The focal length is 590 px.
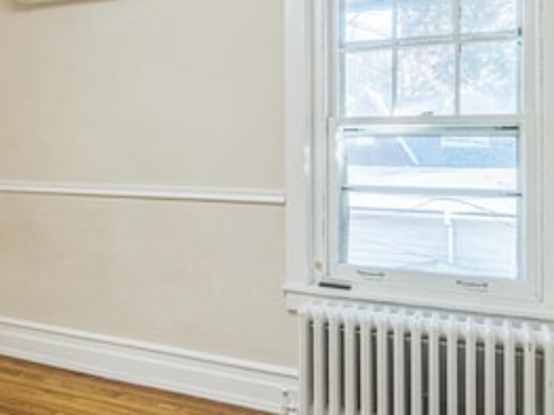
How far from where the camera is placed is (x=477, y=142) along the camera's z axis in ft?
8.52

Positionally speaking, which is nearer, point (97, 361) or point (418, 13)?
point (418, 13)

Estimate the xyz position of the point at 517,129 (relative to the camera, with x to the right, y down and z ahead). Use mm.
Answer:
(943, -310, 2551)

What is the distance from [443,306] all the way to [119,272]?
1.67 metres

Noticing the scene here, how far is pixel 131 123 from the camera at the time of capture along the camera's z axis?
307cm

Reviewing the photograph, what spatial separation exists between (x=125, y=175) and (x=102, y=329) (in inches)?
34.8

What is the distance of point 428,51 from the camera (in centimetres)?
263

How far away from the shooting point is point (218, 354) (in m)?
2.95

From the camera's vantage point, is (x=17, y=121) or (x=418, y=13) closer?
(x=418, y=13)

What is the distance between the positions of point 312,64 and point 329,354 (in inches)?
51.1

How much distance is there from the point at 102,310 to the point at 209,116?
1.25 m

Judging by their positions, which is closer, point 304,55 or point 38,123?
point 304,55

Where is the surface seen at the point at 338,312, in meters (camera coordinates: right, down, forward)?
(0.24, 0.45, 2.51)

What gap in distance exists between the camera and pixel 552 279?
8.21ft

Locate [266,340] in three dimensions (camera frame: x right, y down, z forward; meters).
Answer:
(-0.07, 0.65, 2.86)

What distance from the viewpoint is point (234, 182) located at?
290 centimetres

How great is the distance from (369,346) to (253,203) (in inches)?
33.9

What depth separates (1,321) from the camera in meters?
3.41

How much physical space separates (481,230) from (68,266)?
2176mm

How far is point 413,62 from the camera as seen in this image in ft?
8.71

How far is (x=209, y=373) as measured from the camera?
2951 mm
